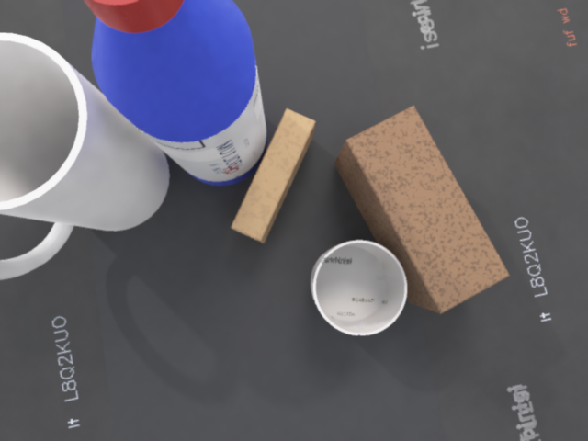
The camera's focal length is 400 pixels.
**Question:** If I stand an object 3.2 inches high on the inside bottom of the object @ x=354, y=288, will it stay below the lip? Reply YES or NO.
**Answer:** NO

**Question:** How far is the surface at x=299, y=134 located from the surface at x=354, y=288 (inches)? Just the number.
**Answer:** 4.1

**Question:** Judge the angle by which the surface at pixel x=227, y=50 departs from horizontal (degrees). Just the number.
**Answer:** 61

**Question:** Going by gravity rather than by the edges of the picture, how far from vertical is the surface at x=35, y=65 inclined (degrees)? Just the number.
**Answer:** 0

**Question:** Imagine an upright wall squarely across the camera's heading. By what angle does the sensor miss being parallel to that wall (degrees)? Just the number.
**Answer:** 84

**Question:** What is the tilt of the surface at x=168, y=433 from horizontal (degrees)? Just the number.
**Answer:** 0

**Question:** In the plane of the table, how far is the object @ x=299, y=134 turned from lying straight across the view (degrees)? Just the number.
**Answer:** 66

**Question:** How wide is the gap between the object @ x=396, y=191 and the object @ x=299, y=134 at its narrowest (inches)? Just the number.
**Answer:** 0.8

